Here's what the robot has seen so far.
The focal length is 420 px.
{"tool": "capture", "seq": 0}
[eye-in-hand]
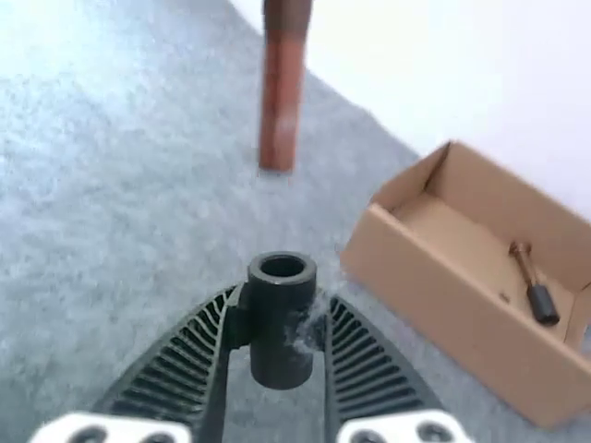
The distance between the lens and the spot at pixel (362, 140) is fifty centimetres.
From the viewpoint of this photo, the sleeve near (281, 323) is twelve centimetres away.
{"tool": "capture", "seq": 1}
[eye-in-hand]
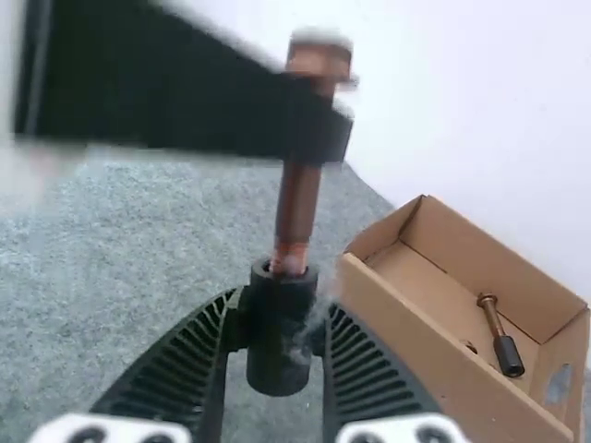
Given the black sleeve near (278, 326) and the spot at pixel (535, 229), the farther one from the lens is the spot at pixel (535, 229).
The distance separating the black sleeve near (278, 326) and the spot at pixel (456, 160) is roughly forty-two centimetres.
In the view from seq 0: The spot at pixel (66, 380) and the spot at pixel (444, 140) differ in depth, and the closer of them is the spot at pixel (66, 380).
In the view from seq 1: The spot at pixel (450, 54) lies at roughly forty-five centimetres from the camera.
